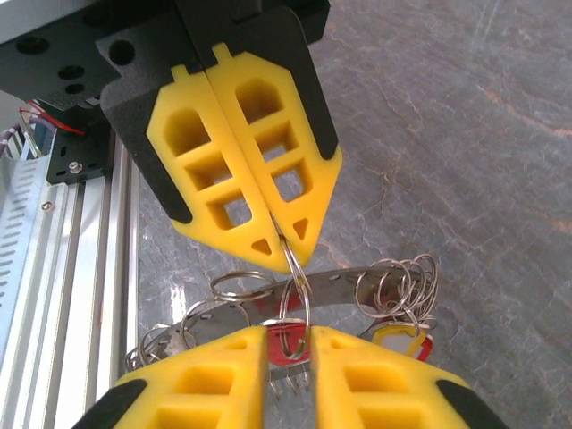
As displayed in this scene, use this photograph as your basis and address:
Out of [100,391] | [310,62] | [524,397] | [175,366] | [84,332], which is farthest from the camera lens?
[84,332]

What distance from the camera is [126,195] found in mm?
363

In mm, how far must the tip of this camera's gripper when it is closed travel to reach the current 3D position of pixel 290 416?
173

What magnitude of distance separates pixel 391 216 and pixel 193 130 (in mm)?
244

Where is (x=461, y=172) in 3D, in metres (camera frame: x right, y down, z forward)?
(0.162, -0.037, 0.327)

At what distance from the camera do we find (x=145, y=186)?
0.364 m

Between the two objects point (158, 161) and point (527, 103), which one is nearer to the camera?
point (158, 161)

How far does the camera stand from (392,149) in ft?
1.155

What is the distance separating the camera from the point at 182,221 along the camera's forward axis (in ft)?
0.319

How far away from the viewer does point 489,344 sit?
243 mm

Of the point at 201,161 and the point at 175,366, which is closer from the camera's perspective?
the point at 175,366

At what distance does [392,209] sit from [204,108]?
0.253m

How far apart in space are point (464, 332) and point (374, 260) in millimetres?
83

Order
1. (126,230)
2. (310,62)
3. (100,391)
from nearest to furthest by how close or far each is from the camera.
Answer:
(310,62) → (100,391) → (126,230)

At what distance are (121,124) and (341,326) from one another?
221 mm

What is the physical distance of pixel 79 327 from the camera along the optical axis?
0.287m

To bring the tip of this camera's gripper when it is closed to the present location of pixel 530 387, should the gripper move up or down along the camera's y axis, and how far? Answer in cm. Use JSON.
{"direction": "down", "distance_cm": 8.0}

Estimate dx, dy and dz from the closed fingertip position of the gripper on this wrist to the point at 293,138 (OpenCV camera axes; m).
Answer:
(0.001, -0.056, 0.006)

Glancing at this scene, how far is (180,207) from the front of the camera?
9.6 cm

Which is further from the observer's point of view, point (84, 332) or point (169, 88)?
point (84, 332)

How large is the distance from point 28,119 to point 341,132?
369 millimetres

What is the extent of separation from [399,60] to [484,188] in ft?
0.679

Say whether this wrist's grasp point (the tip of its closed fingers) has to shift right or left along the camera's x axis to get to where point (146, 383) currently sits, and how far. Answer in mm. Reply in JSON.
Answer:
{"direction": "left", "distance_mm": 27}

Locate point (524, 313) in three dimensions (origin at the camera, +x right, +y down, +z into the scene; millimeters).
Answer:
(171, 74, 252)

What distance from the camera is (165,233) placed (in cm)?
32.8

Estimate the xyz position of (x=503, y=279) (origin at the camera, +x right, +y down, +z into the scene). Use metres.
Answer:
(0.165, 0.052, 0.267)

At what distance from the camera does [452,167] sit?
1.086 feet
